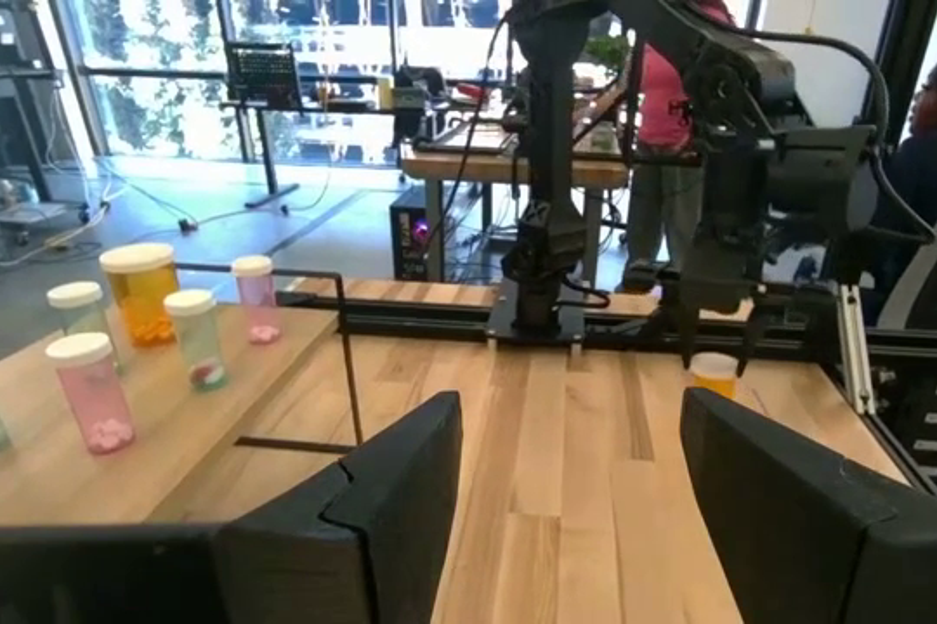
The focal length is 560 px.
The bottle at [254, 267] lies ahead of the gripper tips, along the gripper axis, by 29 centimeters.
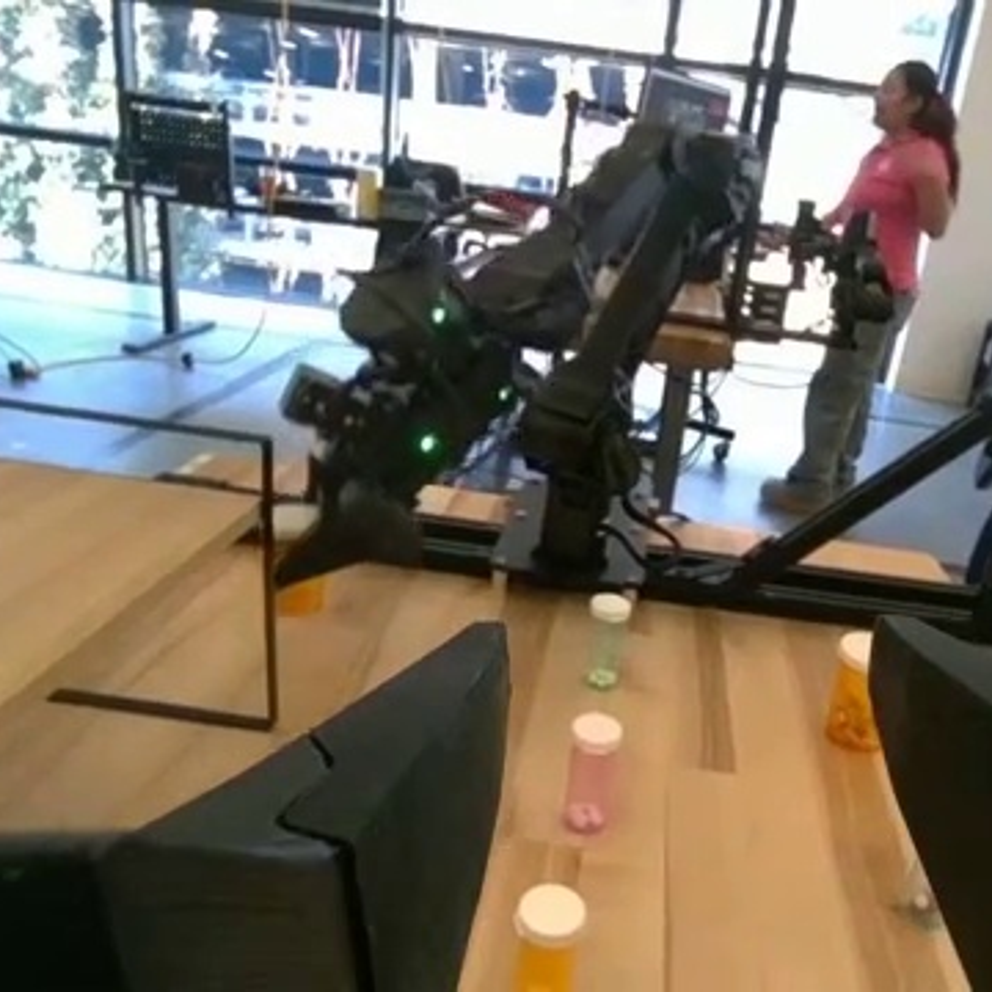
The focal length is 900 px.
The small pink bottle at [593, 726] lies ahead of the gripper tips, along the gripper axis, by 31 centimeters.
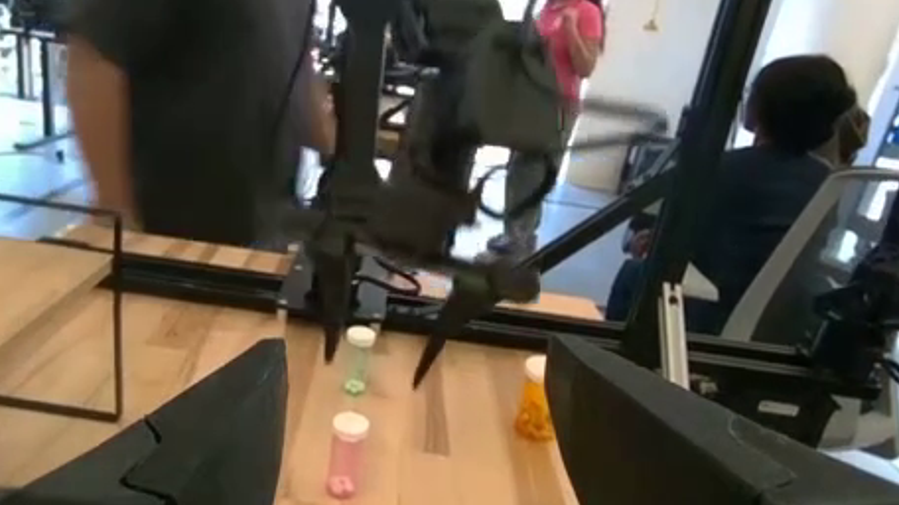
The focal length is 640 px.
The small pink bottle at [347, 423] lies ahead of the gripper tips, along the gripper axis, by 31 centimeters.
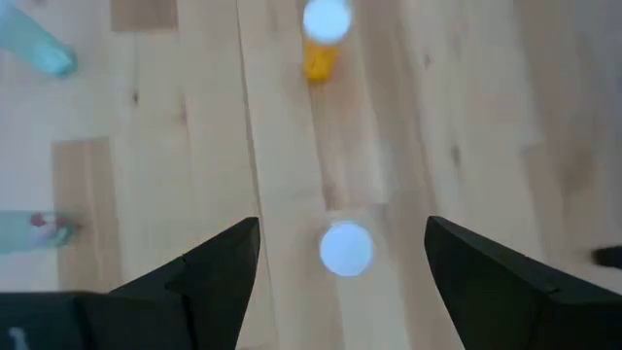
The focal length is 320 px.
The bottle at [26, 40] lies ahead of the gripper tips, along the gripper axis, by 10 centimeters.
